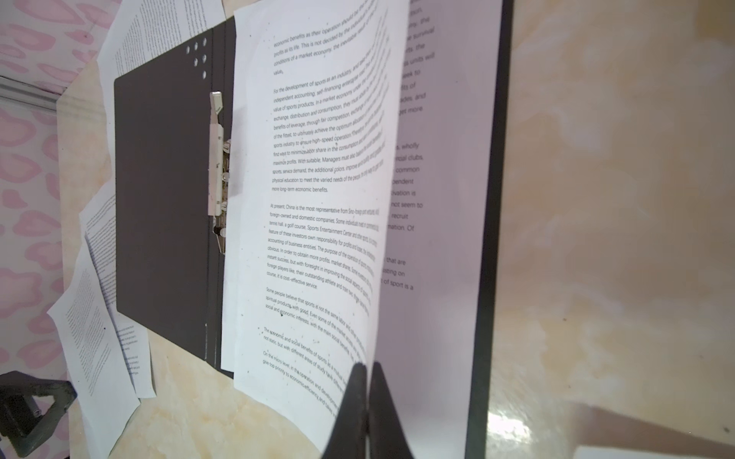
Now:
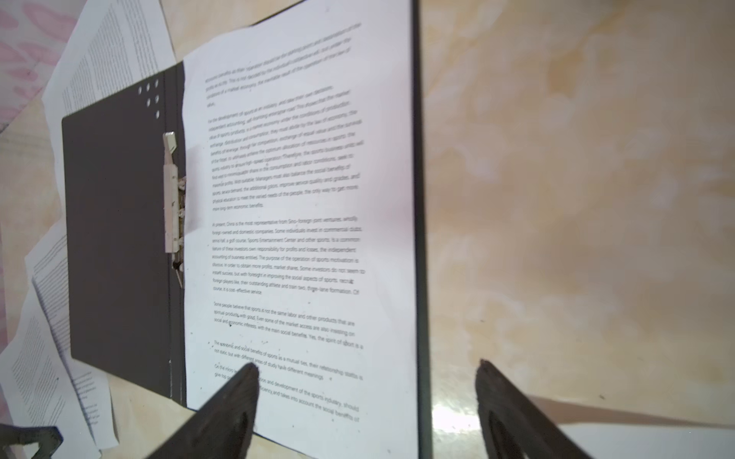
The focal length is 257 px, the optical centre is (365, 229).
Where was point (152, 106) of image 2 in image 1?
[199, 66]
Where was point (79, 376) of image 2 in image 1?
[123, 328]
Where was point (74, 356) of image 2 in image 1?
[118, 309]
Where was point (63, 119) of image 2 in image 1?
[115, 81]
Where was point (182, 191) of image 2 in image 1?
[226, 153]
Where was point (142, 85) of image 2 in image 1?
[190, 44]
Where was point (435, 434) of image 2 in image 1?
[490, 438]
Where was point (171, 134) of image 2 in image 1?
[218, 94]
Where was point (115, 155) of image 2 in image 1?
[162, 117]
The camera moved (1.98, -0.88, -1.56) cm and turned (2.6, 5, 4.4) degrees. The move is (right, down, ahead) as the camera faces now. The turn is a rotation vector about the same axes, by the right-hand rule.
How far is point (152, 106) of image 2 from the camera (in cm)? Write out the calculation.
In image 1: (199, 66)
Lens distortion: small, but non-square pixels can throw off triangulation
Depth: about 26.4 cm
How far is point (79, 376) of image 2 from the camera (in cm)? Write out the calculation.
In image 1: (123, 328)
Lens distortion: small, but non-square pixels can throw off triangulation
Depth: about 34.2 cm
